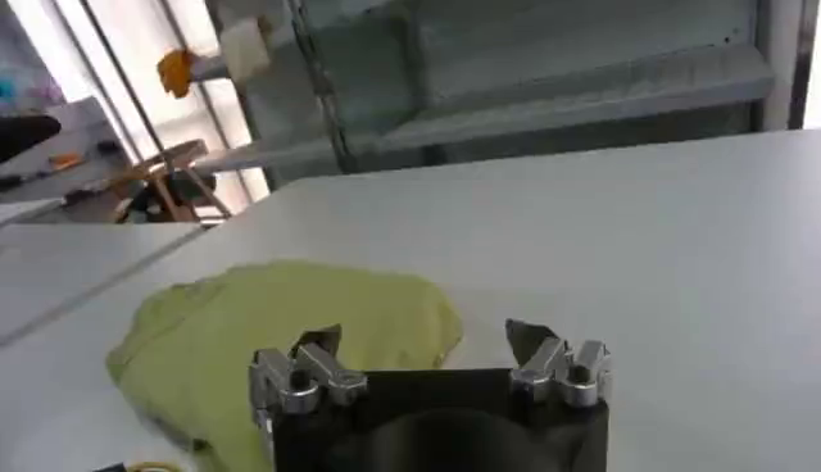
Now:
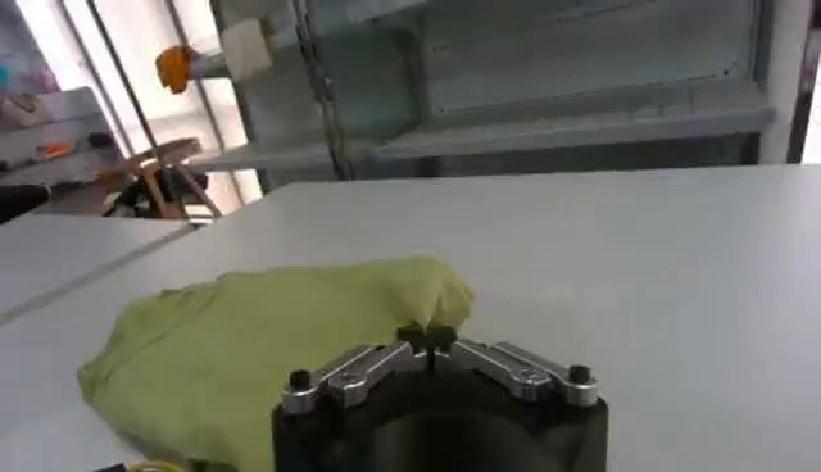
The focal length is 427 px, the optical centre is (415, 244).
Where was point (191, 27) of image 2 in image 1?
[190, 30]
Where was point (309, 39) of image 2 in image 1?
[305, 32]
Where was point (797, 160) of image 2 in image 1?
[798, 126]
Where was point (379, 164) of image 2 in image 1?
[382, 155]
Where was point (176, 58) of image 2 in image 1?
[177, 62]
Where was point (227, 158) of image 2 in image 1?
[233, 157]
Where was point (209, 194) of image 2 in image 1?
[218, 194]
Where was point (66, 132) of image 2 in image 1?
[74, 143]
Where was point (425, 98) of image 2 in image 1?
[424, 85]
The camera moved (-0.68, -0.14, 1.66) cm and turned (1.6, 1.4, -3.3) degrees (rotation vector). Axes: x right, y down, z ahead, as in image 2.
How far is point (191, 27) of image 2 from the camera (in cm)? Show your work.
Match in image 1: (190, 30)
Lens distortion: small
With the camera's turn undone = (190, 30) rotated by (-1.6, -1.4, 3.3) degrees = (192, 29)
Disparity in y = 29 - 27 = 2 px, too small to triangulate
Depth by eye ~ 220.7 cm
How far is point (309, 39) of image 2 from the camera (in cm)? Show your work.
Match in image 1: (305, 32)
Lens distortion: small
With the camera's turn undone = (305, 32) rotated by (-1.6, -1.4, 3.3) degrees = (307, 39)
Disparity in x = 307 - 309 = -2 px, too small to triangulate
Depth by eye ~ 104.2 cm
